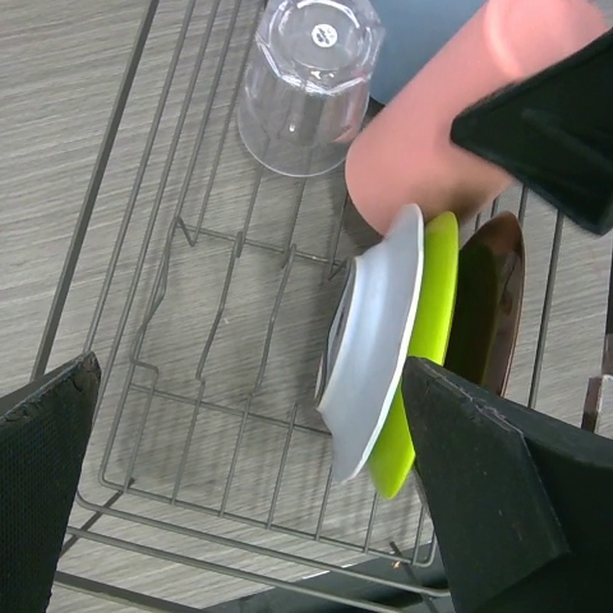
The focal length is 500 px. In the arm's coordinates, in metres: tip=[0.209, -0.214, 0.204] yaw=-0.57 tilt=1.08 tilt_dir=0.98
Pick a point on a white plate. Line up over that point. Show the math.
White plate: pixel (363, 360)
Where the gripper would land: (245, 393)
Gap right in the picture ≈ 0.048 m
Gap up in the picture ≈ 0.010 m
Picture right, in the arm's axes = (cos(yaw), sin(yaw)) = (cos(-0.57), sin(-0.57)) = (0.842, -0.540)
Picture up, in the arm's axes = (-sin(yaw), cos(yaw)) = (0.540, 0.842)
Move = gap right * picture right + gap up * picture up = 0.048 * (0.842, -0.540) + 0.010 * (0.540, 0.842) = (0.046, -0.018) m
Goal = tip + move = (0.209, -0.214) + (0.046, -0.018) = (0.255, -0.232) m
Distance to move = sqrt(0.046^2 + (-0.018)^2) = 0.049 m
Lined up before moving (within 0.02 m)? 0.049 >= 0.02, so no
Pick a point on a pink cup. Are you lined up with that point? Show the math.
Pink cup: pixel (402, 160)
Where the gripper would land: (245, 393)
Gap right in the picture ≈ 0.075 m
Gap up in the picture ≈ 0.110 m
Picture right, in the arm's axes = (cos(yaw), sin(yaw)) = (cos(-0.57), sin(-0.57)) = (0.842, -0.540)
Picture up, in the arm's axes = (-sin(yaw), cos(yaw)) = (0.540, 0.842)
Move = gap right * picture right + gap up * picture up = 0.075 * (0.842, -0.540) + 0.110 * (0.540, 0.842) = (0.123, 0.052) m
Goal = tip + move = (0.209, -0.214) + (0.123, 0.052) = (0.332, -0.162) m
Distance to move = sqrt(0.123^2 + 0.052^2) = 0.134 m
Lined up (within 0.02 m)? 0.134 >= 0.02, so no
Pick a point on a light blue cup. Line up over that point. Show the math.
Light blue cup: pixel (420, 26)
Where the gripper would land: (245, 393)
Gap right in the picture ≈ 0.093 m
Gap up in the picture ≈ 0.195 m
Picture right, in the arm's axes = (cos(yaw), sin(yaw)) = (cos(-0.57), sin(-0.57)) = (0.842, -0.540)
Picture up, in the arm's axes = (-sin(yaw), cos(yaw)) = (0.540, 0.842)
Move = gap right * picture right + gap up * picture up = 0.093 * (0.842, -0.540) + 0.195 * (0.540, 0.842) = (0.184, 0.114) m
Goal = tip + move = (0.209, -0.214) + (0.184, 0.114) = (0.393, -0.100) m
Distance to move = sqrt(0.184^2 + 0.114^2) = 0.216 m
Lined up before moving (within 0.02 m)? 0.216 >= 0.02, so no
